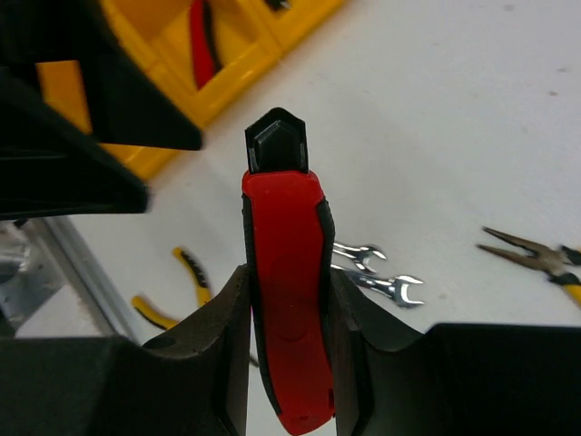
[INFO] lens-to-spot at pixel (x=127, y=117) distance: 23 centimeters
[INFO] farther from lens, the spot at pixel (x=424, y=92) or the spot at pixel (x=529, y=274): The spot at pixel (x=424, y=92)
[INFO] which farther the spot at pixel (x=0, y=97) vs the spot at pixel (x=385, y=292): The spot at pixel (x=385, y=292)
[INFO] depth gap the spot at pixel (x=379, y=237) vs the spot at pixel (x=160, y=342): 29 centimeters
